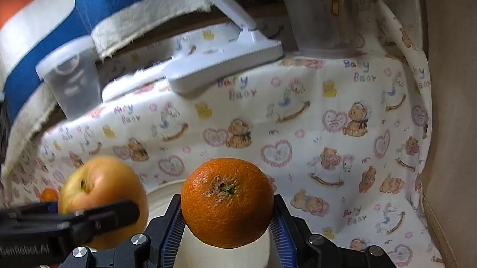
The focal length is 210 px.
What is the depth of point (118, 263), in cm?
5.7
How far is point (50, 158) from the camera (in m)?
0.27
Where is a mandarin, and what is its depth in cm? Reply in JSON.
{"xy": [226, 197], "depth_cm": 8.9}
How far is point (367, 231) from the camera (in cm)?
18.9
